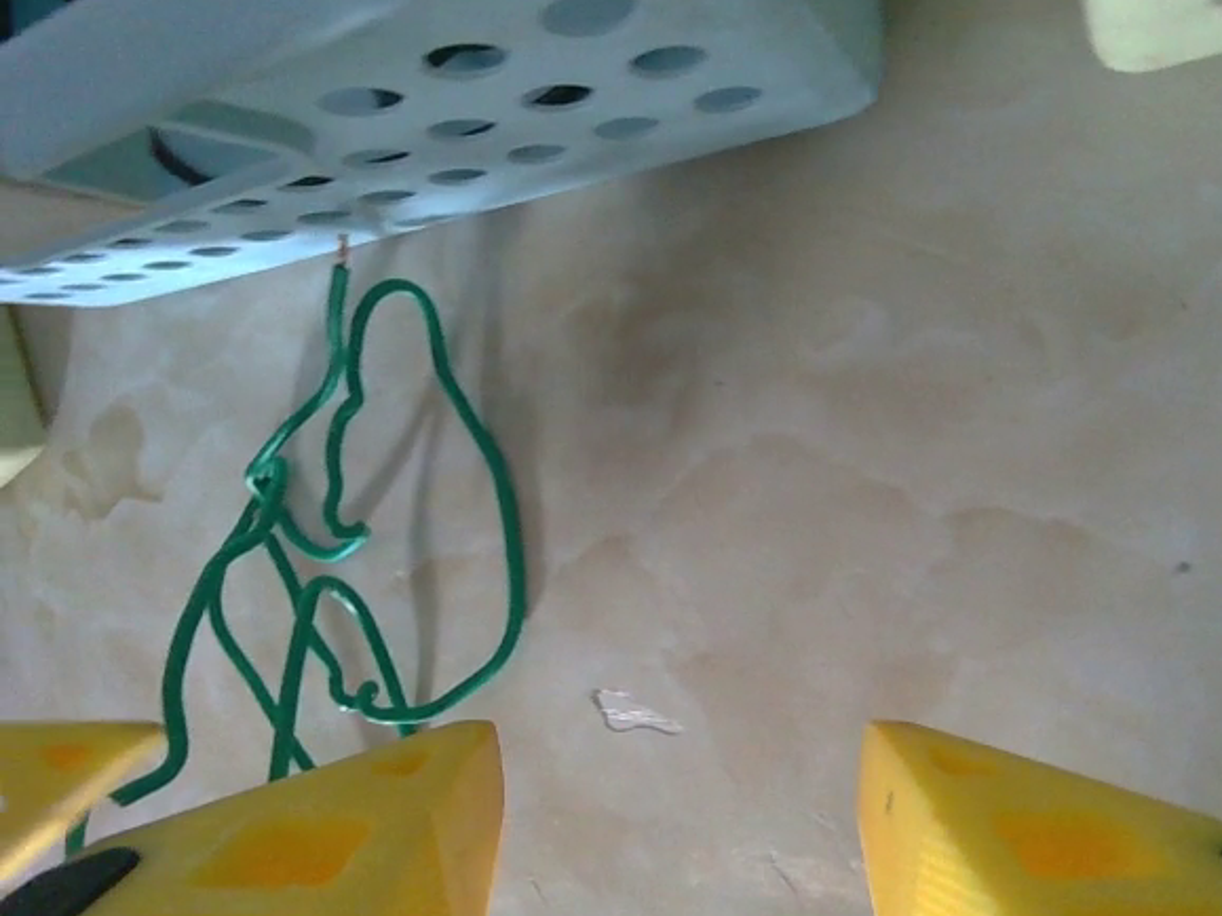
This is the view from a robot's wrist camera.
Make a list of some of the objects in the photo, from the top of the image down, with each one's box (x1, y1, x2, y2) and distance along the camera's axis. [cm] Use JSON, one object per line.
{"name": "green wire", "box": [112, 264, 528, 806], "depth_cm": 18.1}
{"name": "cream plastic object", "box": [0, 308, 44, 488], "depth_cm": 21.8}

